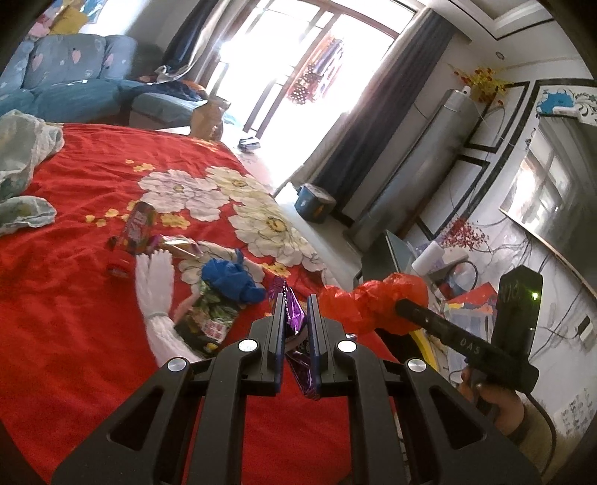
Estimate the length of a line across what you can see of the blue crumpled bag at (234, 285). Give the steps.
Real size ≈ 6.4 cm
Edge pixels: (215, 258), (247, 304)
Apparent size = sqrt((247 - 215)^2 + (304 - 258)^2) = 56 px
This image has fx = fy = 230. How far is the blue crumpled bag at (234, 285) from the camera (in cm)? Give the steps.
Depth = focal length * real size / apparent size = 230 * 6.4 / 56 = 26.3 cm
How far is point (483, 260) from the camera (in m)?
0.925
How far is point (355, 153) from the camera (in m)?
1.940
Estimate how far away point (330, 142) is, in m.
1.971
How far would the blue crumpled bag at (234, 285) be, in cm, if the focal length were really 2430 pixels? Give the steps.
Depth = focal length * real size / apparent size = 2430 * 6.4 / 56 = 277.7 cm
